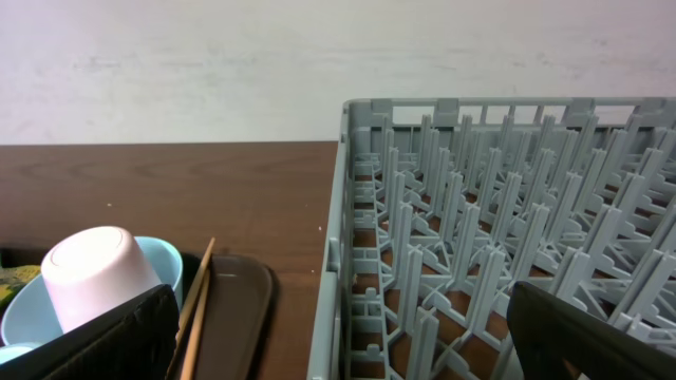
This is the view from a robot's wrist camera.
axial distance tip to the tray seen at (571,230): 23.6cm
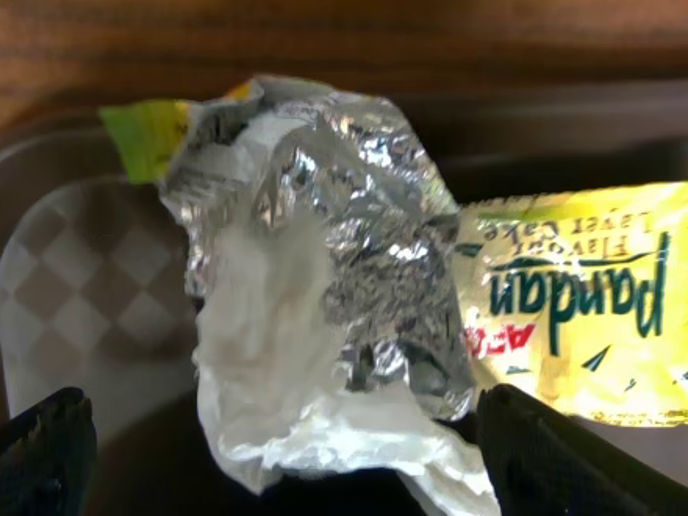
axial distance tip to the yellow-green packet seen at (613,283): 3.1cm
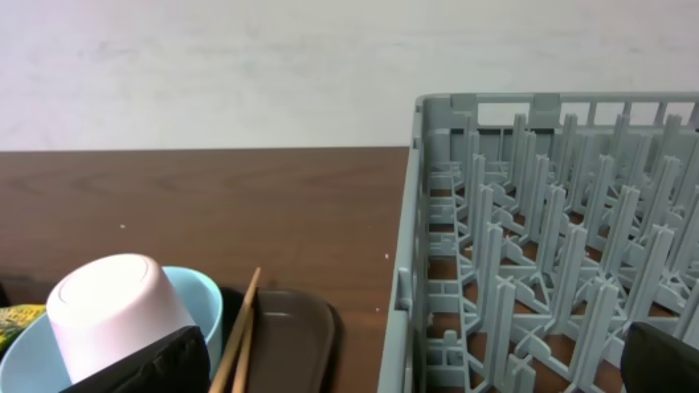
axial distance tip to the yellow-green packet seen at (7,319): 18.0cm
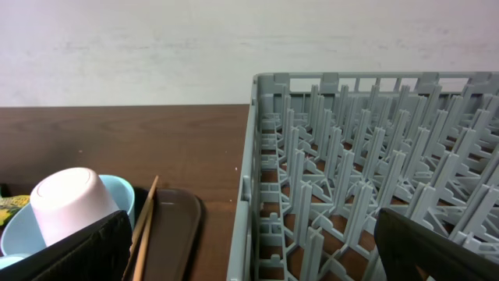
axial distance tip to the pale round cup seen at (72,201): 10.9cm
